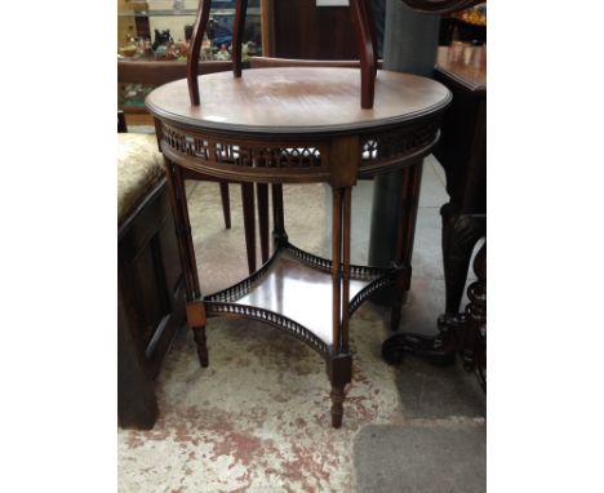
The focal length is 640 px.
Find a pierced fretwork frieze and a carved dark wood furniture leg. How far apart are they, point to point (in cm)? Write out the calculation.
Pierced fretwork frieze: at (293, 151), depth ≈ 130.8 cm
Carved dark wood furniture leg: at (341, 303), depth ≈ 168.2 cm
Difference across the image ≈ 36.3 cm
Depth difference = 168.2 − 130.8 = 37.4 cm
Distance = √(difference across the image² + depth difference²) = √(36.3² + 37.4²) = 52.1 cm
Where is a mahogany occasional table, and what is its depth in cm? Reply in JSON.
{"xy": [296, 152], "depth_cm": 131.0}
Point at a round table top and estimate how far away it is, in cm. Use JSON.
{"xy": [296, 101], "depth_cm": 142.2}
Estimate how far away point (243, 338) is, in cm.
205.4
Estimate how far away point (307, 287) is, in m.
1.917
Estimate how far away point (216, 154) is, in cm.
134.3
